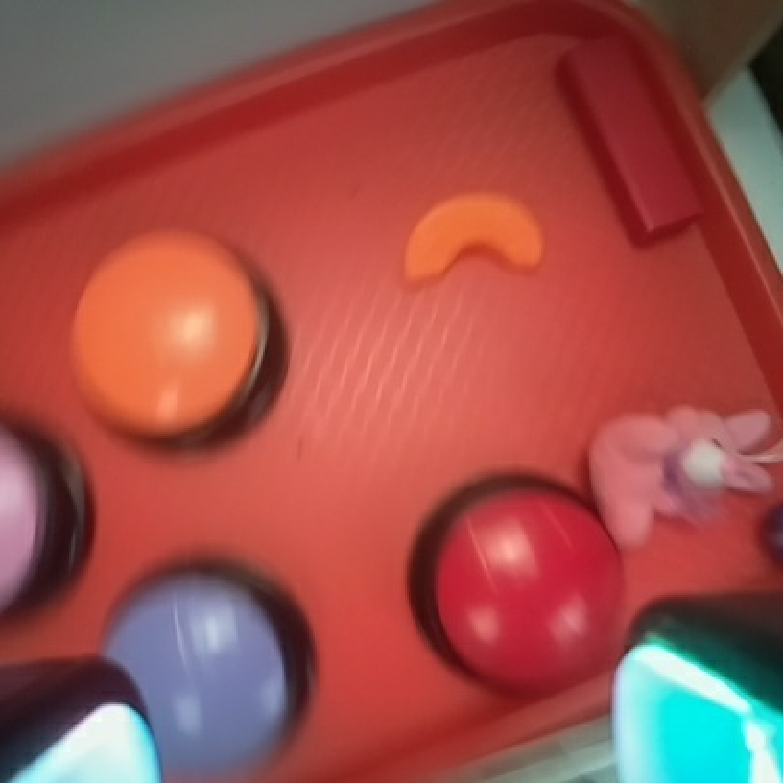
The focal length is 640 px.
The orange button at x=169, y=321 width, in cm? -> About 7.6 cm
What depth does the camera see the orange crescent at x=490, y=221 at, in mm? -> About 273 mm
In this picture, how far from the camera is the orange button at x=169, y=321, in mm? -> About 245 mm
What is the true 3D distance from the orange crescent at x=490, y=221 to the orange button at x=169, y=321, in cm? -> About 14.2 cm
